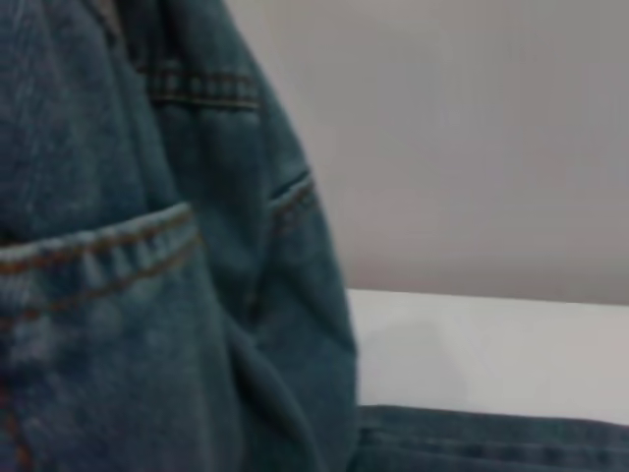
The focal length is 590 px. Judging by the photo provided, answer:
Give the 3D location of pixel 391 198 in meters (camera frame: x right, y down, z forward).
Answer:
(0.044, -0.025, 0.373)

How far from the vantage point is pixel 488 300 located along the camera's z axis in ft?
1.240

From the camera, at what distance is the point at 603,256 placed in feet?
1.151

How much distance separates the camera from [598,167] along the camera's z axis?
322 mm

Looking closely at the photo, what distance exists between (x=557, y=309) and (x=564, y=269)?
0.024 meters

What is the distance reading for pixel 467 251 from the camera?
374mm

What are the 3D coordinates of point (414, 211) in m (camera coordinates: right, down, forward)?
(0.058, -0.016, 0.372)

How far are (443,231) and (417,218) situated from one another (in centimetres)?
1.8

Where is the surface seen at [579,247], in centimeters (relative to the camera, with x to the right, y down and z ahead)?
(15.1, 0.6, 35.1)

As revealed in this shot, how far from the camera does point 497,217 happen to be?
1.165ft

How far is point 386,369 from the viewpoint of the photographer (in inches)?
12.96

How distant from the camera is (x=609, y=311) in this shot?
350 mm

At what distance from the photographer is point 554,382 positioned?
302 millimetres

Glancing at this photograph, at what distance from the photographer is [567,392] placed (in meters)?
0.294
